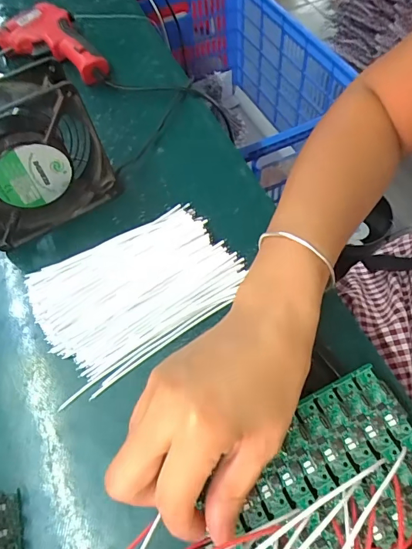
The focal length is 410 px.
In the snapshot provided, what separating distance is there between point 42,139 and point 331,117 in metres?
0.225

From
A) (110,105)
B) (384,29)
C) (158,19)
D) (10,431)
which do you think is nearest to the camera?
(10,431)

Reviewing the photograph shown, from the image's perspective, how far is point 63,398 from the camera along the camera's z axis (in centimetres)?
29.8

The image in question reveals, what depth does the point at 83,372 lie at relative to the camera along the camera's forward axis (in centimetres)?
30.5

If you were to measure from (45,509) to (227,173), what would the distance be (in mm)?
307

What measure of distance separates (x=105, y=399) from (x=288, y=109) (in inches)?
43.51

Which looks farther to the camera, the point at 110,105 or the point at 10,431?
the point at 110,105

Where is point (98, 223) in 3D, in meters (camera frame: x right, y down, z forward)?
(-0.098, -0.047, 0.376)

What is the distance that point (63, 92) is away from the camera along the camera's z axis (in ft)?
0.951

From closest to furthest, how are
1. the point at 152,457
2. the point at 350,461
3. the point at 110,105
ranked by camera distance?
1. the point at 152,457
2. the point at 350,461
3. the point at 110,105

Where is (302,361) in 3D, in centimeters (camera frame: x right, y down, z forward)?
(5.1, 4.6, 21.5)

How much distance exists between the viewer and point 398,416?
0.800ft

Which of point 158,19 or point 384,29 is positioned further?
point 384,29

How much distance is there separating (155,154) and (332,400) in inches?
11.04

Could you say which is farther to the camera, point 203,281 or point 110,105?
point 110,105

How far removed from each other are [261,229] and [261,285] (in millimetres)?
118

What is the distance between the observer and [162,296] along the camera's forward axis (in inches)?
12.73

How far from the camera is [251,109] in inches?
57.64

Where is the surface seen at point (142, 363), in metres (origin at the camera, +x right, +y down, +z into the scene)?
(-0.047, 0.066, 0.304)

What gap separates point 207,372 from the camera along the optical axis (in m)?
0.198

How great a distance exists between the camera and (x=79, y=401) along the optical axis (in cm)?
29.7

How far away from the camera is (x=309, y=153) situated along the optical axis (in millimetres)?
324

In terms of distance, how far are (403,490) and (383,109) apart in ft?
0.868
